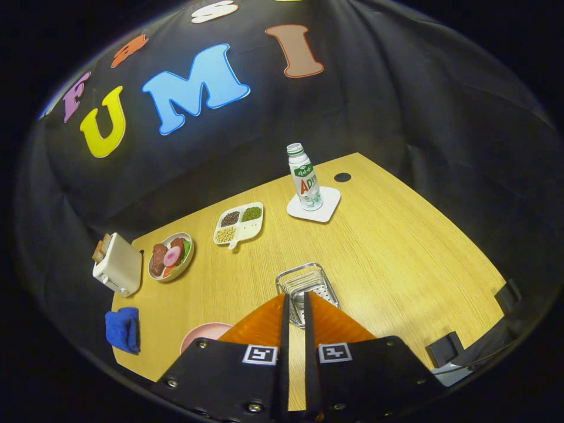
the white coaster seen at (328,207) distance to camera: 49.6 centimetres
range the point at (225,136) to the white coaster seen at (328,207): 46.5 centimetres
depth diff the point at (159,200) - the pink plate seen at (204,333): 43.6 centimetres
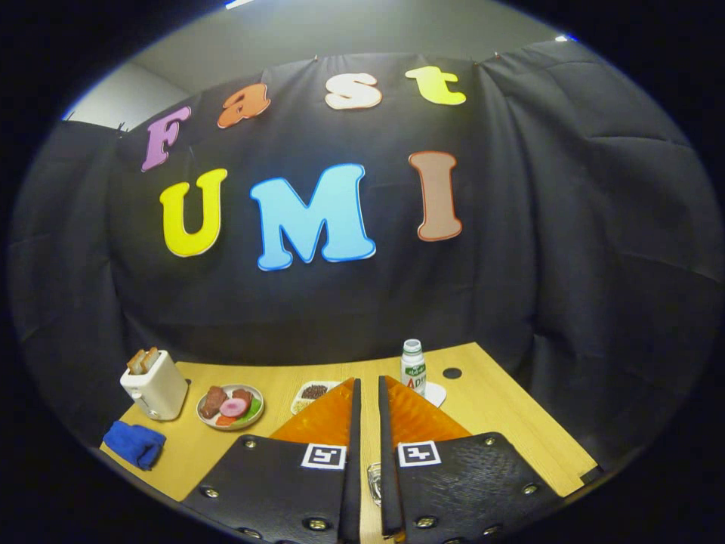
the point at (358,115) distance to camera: 69.3 centimetres
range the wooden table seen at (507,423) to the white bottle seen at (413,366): 27.1 centimetres
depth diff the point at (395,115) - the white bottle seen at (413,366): 21.0 centimetres
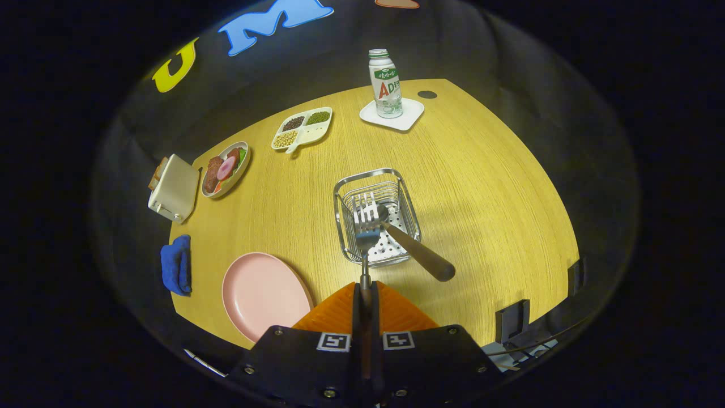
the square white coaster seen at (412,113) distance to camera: 37.3 centimetres
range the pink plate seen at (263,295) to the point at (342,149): 35.3 centimetres
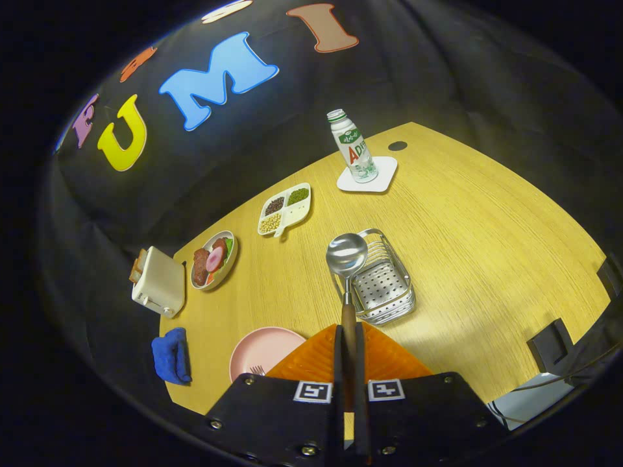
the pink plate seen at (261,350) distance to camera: 30.2 centimetres
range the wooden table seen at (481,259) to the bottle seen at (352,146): 34.5 centimetres
